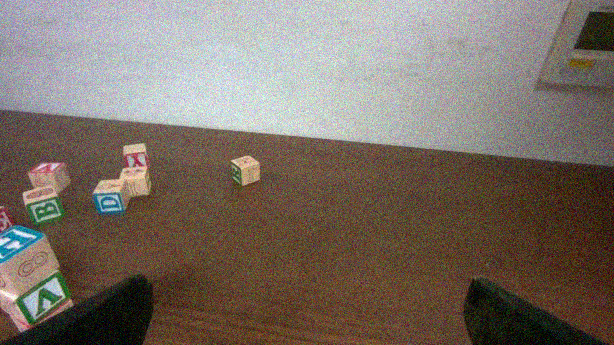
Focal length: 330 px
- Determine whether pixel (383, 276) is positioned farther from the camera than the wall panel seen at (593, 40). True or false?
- false
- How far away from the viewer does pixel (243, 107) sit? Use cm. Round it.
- 62 cm
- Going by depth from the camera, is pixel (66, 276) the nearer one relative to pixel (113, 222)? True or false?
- true
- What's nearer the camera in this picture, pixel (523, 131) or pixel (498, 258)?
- pixel (498, 258)
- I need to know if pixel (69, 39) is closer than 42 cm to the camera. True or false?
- false
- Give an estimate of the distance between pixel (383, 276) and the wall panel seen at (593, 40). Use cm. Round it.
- 52 cm
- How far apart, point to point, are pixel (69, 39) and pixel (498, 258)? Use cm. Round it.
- 77 cm
